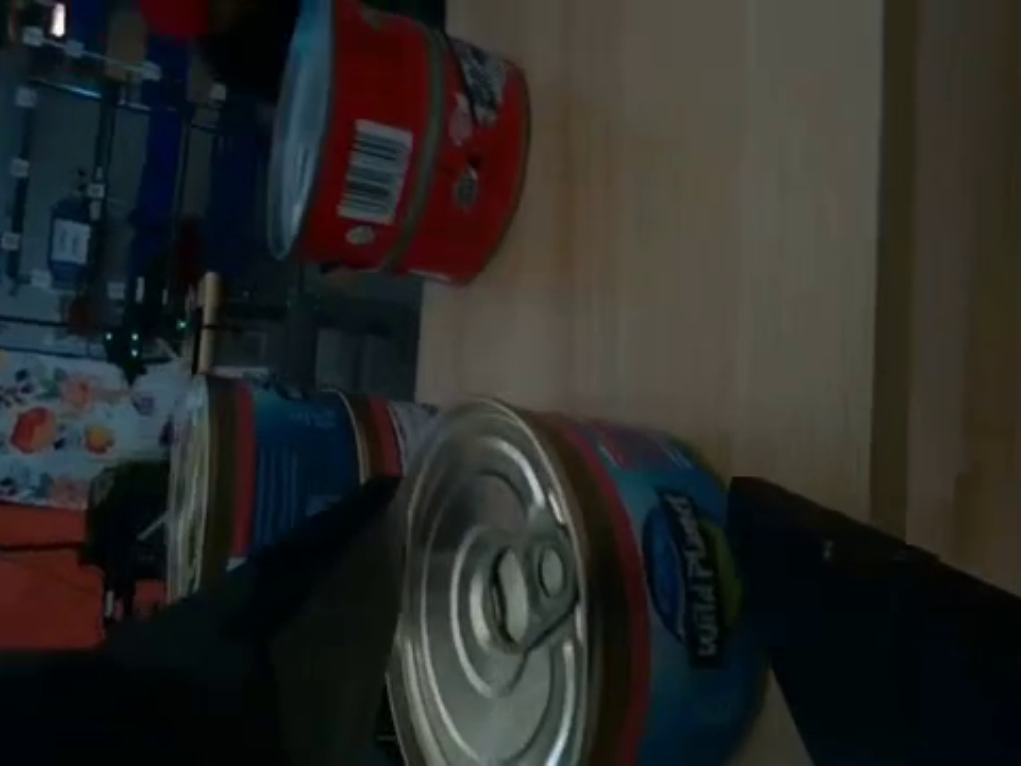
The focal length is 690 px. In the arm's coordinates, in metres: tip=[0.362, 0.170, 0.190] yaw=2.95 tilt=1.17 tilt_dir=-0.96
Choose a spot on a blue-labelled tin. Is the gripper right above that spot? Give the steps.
Blue-labelled tin: at (577, 609)
Going straight down, the gripper lands at: (600, 511)
Offset right in the picture ≈ -0.002 m
Offset up in the picture ≈ -0.015 m
Picture right, in the arm's axes = (cos(yaw), sin(yaw)) = (cos(2.95), sin(2.95)) = (-0.982, 0.190)
Picture up, in the arm's axes = (-sin(yaw), cos(yaw)) = (-0.190, -0.982)
Move = offset right * picture right + offset up * picture up = -0.002 * (-0.982, 0.190) + (-0.015) * (-0.190, -0.982) = (0.005, 0.014) m
Goal = tip + move = (0.362, 0.170) + (0.005, 0.014) = (0.367, 0.184) m
Length of the move = sqrt(0.005^2 + 0.014^2) = 0.015 m
Lined up (within 0.02 m)? 0.015 < 0.02, so yes
